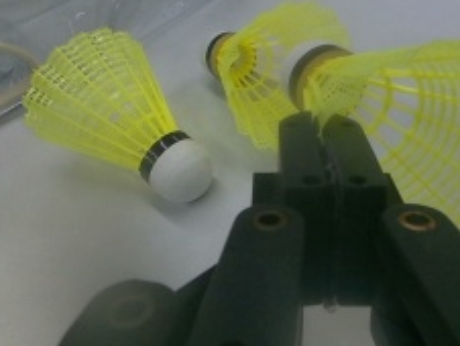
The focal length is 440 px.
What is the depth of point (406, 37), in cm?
24.0
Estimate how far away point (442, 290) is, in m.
0.06
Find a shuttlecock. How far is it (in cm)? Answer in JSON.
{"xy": [94, 100], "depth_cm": 18.3}
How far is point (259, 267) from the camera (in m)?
0.06
